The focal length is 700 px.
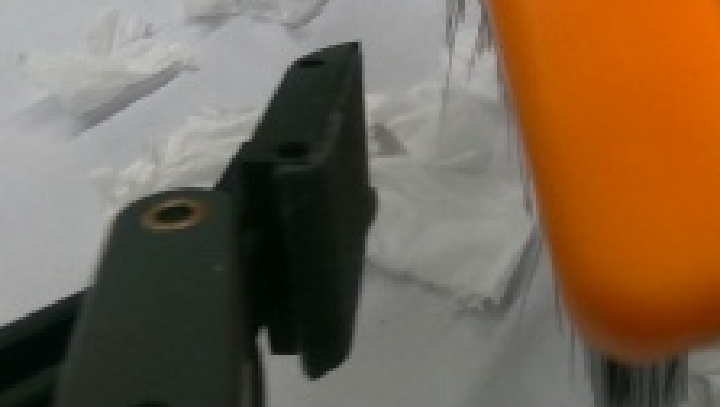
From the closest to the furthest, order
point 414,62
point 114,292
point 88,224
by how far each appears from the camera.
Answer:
point 114,292
point 88,224
point 414,62

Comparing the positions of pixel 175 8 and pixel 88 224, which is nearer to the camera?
pixel 88 224

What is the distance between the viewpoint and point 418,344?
0.578 ft

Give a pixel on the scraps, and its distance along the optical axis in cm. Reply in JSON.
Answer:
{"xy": [440, 208], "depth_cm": 19.1}

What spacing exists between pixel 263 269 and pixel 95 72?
0.524 feet

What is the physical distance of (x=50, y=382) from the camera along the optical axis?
3.06 inches

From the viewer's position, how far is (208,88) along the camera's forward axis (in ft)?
0.75

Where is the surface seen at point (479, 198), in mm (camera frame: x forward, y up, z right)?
(193, 1, 34)

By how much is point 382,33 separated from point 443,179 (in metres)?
0.07

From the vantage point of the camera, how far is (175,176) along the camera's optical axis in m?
0.19

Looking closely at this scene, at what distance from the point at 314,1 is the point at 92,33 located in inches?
2.91

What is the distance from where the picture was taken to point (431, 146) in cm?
20.1

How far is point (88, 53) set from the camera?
9.38 inches

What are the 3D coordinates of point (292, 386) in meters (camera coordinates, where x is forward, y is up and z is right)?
(0.172, -0.043, -0.015)

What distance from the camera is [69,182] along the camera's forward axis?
20.9cm

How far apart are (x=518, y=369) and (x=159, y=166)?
0.342ft

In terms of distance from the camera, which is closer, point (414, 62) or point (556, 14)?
point (556, 14)

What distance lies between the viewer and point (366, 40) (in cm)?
24.1
